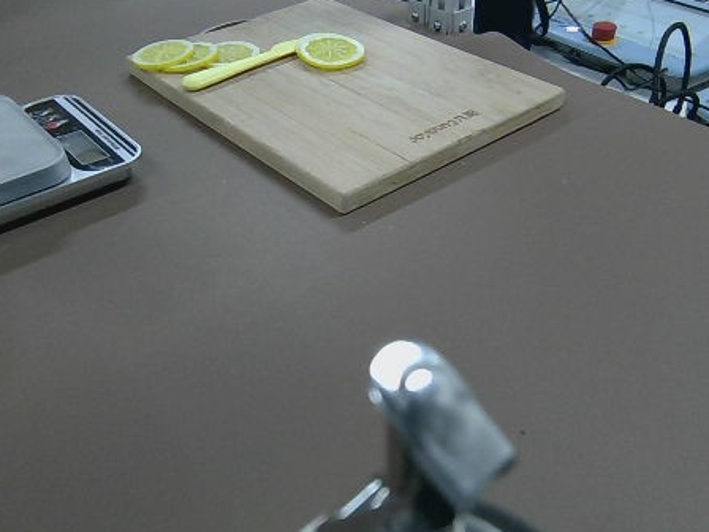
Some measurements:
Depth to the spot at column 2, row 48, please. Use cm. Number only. 77.5
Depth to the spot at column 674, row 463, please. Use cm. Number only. 33.3
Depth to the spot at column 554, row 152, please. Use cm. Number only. 56.0
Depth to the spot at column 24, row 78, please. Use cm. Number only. 70.9
